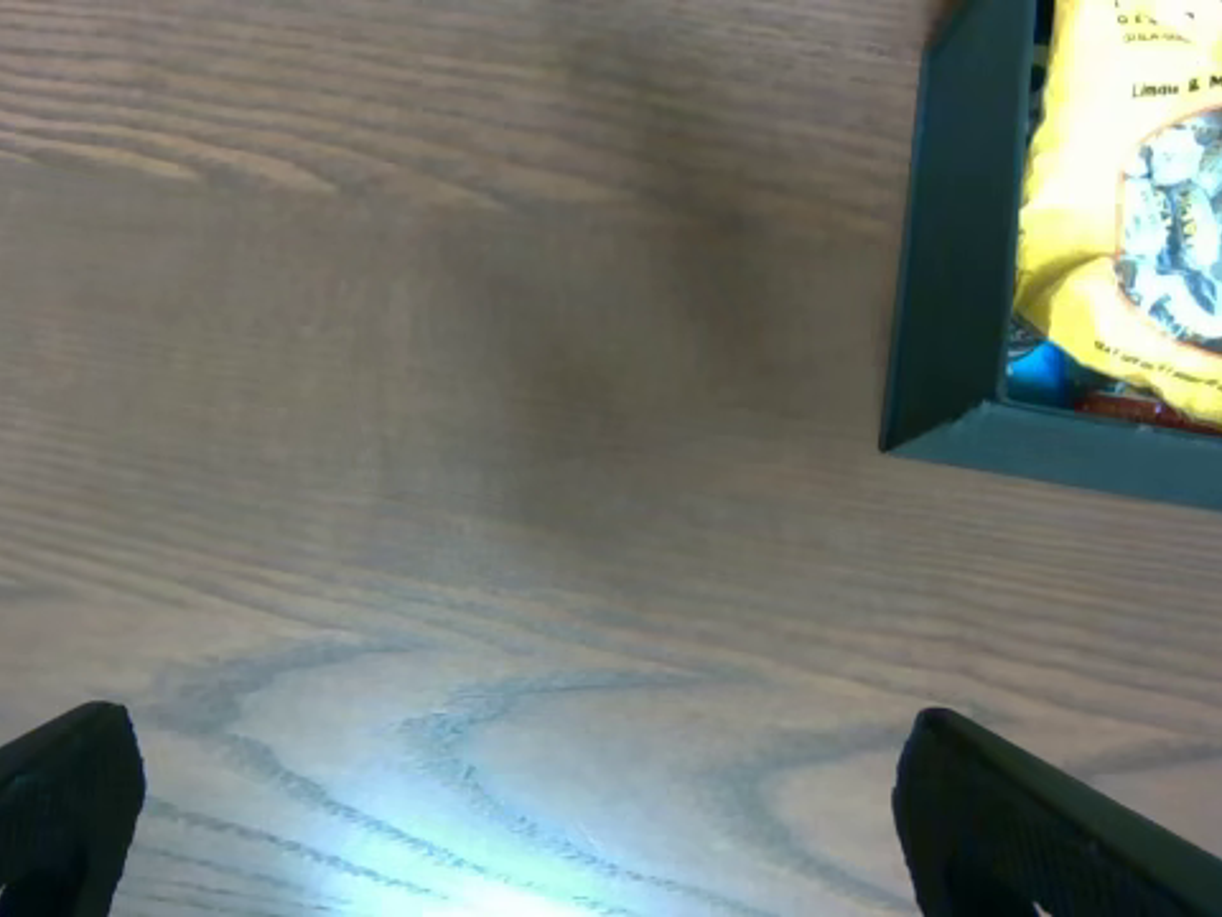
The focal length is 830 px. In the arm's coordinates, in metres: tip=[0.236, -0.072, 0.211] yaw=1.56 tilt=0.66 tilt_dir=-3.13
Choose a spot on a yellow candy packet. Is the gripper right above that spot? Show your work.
Yellow candy packet: pixel (1169, 179)
Where the gripper would land: (515, 670)
Gap right in the picture: about 0.208 m
Gap up in the picture: about 0.157 m
Picture right, in the arm's axes = (cos(yaw), sin(yaw)) = (cos(1.56), sin(1.56)) = (0.011, 1.000)
Picture up, in the arm's axes = (-sin(yaw), cos(yaw)) = (-1.000, 0.011)
Move = gap right * picture right + gap up * picture up = 0.208 * (0.011, 1.000) + 0.157 * (-1.000, 0.011) = (-0.155, 0.210) m
New position = tip + move = (0.236, -0.072) + (-0.155, 0.210) = (0.081, 0.138) m
Length of the move = sqrt((-0.155)^2 + 0.210^2) = 0.261 m
Lined up (within 0.02 m)? 0.261 >= 0.02, so no
